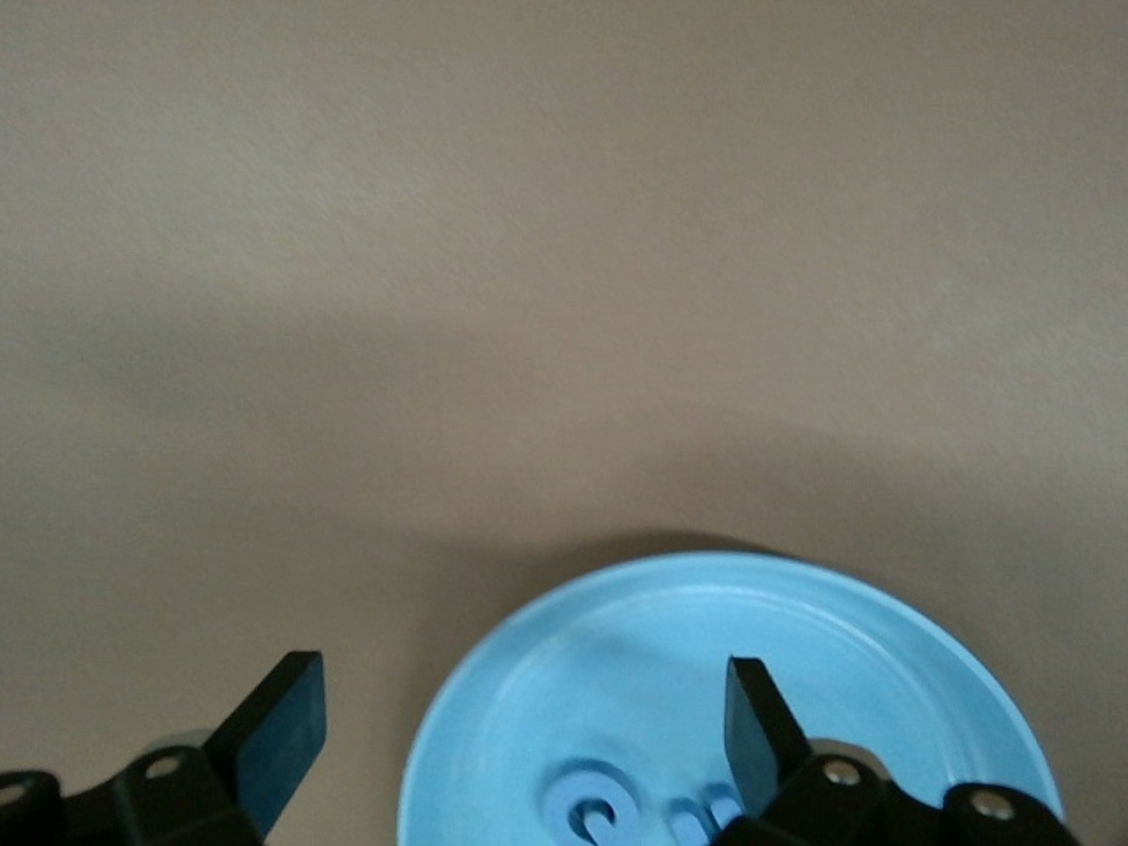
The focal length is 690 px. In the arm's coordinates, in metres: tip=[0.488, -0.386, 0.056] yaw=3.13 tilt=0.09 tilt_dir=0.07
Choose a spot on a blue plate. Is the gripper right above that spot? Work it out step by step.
Blue plate: pixel (582, 677)
Where the gripper would land: (548, 625)
Error right in the picture ≈ 0.009 m
Error up in the picture ≈ -0.023 m
Picture right, in the arm's axes = (cos(yaw), sin(yaw)) = (cos(3.13), sin(3.13)) = (-1.000, 0.012)
Picture up, in the arm's axes = (-sin(yaw), cos(yaw)) = (-0.012, -1.000)
Move = error right × picture right + error up × picture up = 0.009 × (-1.000, 0.012) + (-0.023) × (-0.012, -1.000) = (-0.009, 0.023) m
New position = tip + move = (0.488, -0.386) + (-0.009, 0.023) = (0.479, -0.363) m
Length of the move = √((-0.009)² + 0.023²) = 0.025 m
Lined up (within 0.02 m)? 0.025 ≥ 0.02, so no
